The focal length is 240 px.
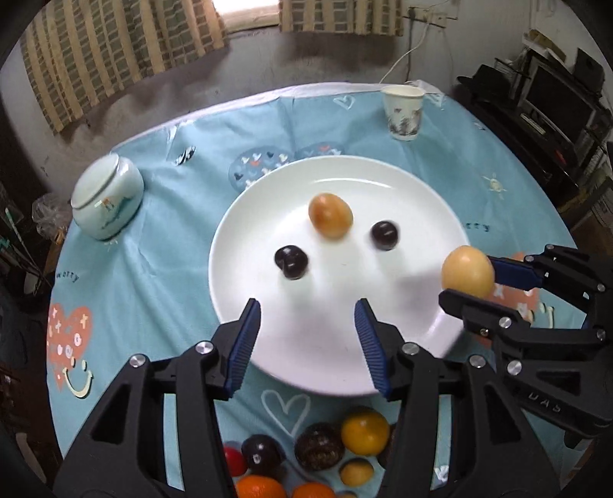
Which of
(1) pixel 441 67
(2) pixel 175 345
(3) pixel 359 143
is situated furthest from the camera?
(1) pixel 441 67

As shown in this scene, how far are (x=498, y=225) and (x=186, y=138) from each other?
0.527m

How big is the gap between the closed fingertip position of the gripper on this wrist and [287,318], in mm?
78

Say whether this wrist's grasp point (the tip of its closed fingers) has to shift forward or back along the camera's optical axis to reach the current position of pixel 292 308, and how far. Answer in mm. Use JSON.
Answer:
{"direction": "forward", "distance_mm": 74}

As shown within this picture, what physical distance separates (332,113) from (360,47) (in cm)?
68.3

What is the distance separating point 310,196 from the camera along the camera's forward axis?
0.878 ft

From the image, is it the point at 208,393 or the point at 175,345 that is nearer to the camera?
the point at 208,393

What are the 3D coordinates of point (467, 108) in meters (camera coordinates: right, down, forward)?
(0.823, -0.690, 0.848)

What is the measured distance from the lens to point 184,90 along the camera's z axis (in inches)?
27.64

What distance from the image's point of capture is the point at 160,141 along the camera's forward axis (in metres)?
0.386

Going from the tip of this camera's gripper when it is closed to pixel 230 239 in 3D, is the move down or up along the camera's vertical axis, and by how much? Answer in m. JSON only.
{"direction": "up", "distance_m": 0.038}

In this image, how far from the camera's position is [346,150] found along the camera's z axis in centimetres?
32.0

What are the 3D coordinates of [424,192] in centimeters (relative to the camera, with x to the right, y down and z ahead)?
(13.4, -5.7, 24.0)

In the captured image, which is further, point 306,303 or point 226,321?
point 306,303

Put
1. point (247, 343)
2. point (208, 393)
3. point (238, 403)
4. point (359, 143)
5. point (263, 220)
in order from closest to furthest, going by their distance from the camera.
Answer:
1. point (208, 393)
2. point (247, 343)
3. point (238, 403)
4. point (263, 220)
5. point (359, 143)

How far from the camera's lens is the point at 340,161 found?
271mm

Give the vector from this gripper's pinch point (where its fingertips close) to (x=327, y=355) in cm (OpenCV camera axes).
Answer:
(1.7, 5.9, 4.9)

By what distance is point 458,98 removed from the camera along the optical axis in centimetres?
89.5

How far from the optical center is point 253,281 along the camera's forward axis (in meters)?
0.217

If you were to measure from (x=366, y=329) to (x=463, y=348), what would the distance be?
0.158 m

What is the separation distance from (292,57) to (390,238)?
2.902ft

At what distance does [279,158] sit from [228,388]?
31.0 centimetres

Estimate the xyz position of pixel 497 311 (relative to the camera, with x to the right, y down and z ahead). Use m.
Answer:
(0.097, 0.035, 0.087)

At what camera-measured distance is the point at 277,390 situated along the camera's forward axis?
169 millimetres

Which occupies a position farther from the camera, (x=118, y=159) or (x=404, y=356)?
(x=118, y=159)

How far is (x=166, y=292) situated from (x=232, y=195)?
145 mm

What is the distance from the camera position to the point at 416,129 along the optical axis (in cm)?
31.8
